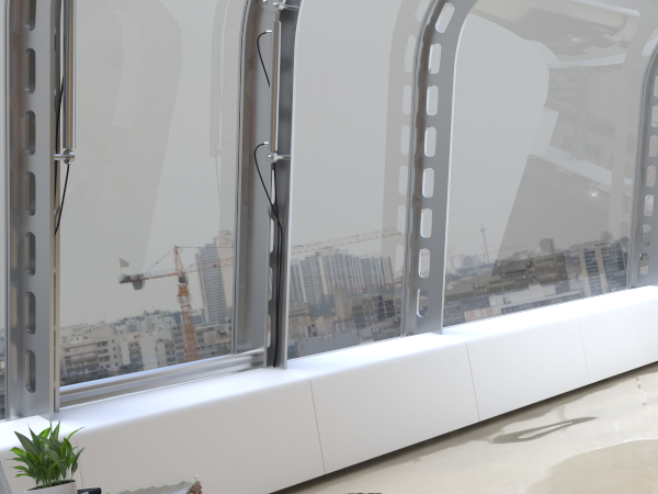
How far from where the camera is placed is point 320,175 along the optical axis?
21.1 ft

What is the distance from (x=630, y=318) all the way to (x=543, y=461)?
147 inches

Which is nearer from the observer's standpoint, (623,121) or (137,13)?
(137,13)

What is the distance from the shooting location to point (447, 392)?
6.68 meters

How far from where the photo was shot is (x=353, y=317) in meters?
6.83

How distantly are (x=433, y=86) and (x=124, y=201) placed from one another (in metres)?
2.73

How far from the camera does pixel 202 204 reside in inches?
228

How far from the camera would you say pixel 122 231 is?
543 centimetres

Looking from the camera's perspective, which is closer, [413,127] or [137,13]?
[137,13]

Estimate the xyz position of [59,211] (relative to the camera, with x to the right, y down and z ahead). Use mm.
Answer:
(-1318, -176, 4897)

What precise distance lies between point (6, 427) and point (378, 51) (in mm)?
3471

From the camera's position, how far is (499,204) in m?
7.92

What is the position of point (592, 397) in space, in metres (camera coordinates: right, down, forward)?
(2.05, 1.18, 7.45)

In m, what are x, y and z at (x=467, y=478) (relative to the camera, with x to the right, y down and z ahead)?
(0.74, 1.23, 5.15)

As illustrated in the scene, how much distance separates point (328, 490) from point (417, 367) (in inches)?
49.6

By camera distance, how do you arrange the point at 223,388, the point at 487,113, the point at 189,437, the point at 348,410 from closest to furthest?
the point at 189,437
the point at 223,388
the point at 348,410
the point at 487,113

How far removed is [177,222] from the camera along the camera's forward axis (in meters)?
5.68

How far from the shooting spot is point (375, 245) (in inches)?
272

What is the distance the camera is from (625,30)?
8.68 m

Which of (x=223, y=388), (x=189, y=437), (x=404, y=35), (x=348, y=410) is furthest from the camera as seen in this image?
(x=404, y=35)

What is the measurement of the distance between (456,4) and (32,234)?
3361 millimetres

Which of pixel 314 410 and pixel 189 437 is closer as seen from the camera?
pixel 189 437

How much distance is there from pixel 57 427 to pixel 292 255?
120 inches
